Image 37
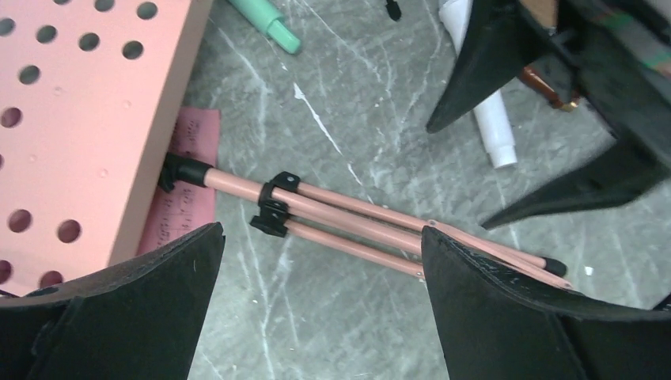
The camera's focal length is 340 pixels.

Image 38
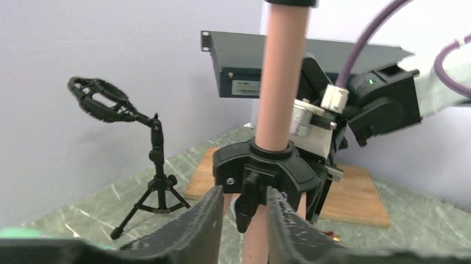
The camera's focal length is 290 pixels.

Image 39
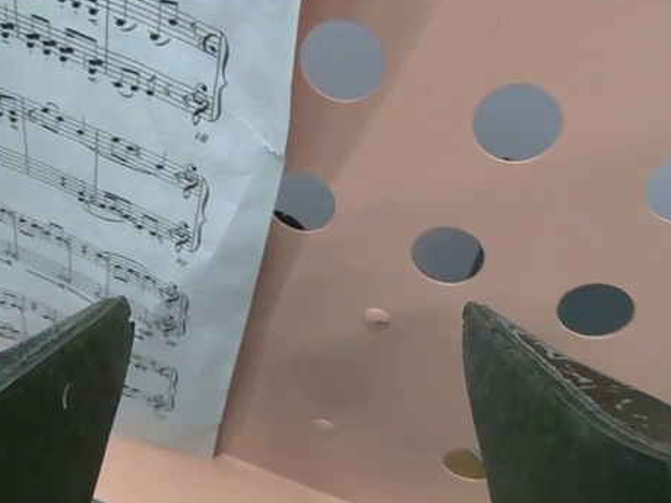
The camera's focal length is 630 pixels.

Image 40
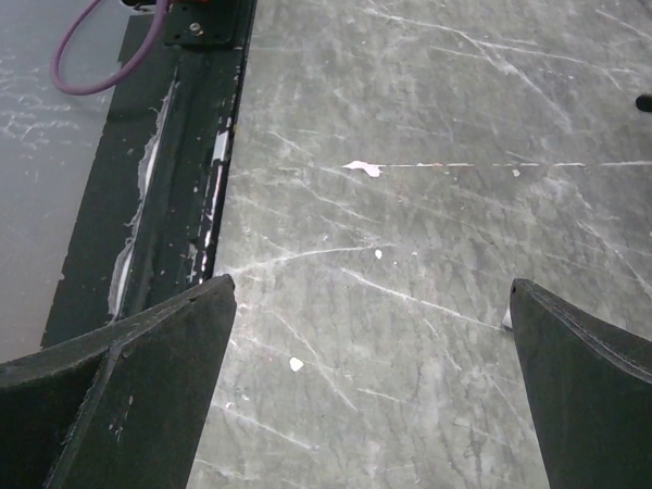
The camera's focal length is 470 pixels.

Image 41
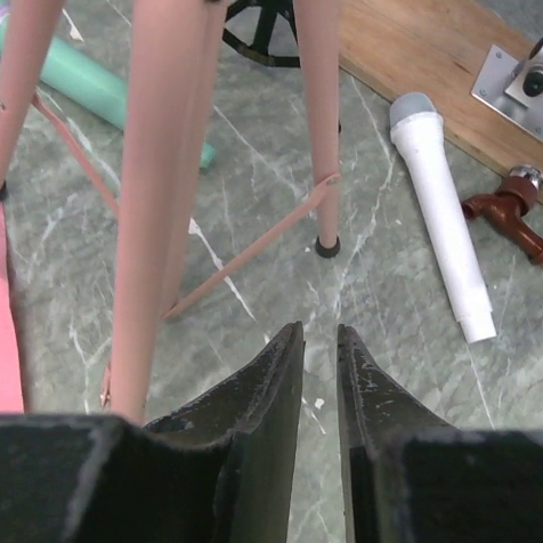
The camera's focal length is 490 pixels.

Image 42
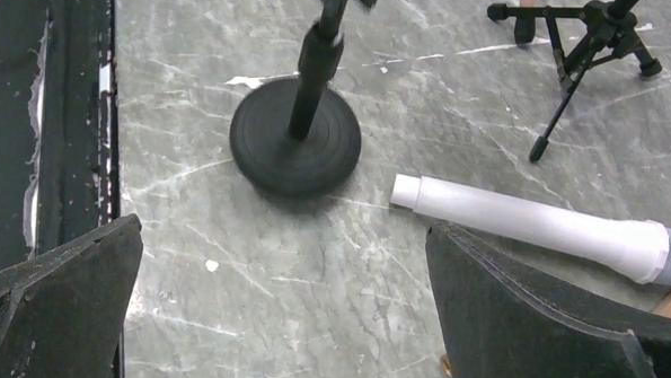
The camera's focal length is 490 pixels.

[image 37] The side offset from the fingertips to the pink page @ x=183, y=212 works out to 0.15 m to the left.
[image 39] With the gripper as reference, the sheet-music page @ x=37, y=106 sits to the left.
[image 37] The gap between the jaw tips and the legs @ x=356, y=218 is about 0.17 m.
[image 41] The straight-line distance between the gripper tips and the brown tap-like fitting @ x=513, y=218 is 0.37 m.
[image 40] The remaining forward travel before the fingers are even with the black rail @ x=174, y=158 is 0.24 m.
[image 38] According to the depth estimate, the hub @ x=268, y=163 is 0.16 m from the camera.
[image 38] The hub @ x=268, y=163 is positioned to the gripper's right.
